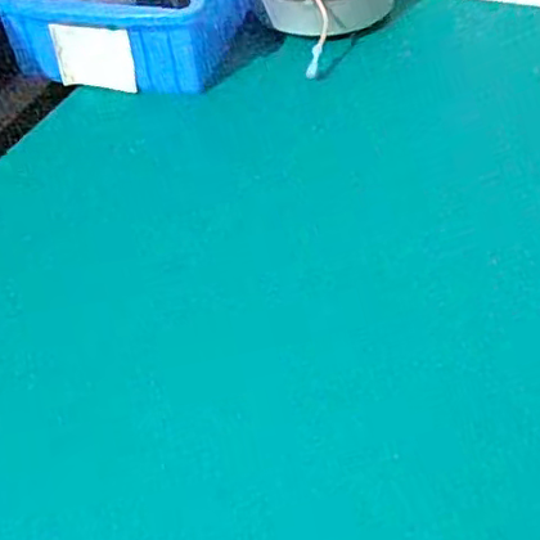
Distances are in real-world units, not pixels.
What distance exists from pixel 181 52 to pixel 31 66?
0.456 ft

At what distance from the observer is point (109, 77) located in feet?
1.983

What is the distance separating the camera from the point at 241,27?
2.075 ft

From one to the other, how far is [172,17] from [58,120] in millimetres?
122

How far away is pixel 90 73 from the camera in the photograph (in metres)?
0.598

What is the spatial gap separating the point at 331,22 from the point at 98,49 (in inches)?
7.56

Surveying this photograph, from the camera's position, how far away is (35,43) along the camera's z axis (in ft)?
1.920

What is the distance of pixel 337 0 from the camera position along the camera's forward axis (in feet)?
2.006

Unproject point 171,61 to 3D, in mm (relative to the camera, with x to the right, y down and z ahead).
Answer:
(-77, -163, 561)

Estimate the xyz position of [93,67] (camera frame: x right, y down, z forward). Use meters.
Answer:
(-0.145, -0.167, 0.595)

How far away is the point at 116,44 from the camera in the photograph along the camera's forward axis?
1.918ft

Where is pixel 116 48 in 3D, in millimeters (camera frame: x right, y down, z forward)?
(-125, -180, 587)

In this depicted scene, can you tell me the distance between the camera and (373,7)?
62.4 cm

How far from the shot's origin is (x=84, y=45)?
0.580 m

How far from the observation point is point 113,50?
58.7 cm
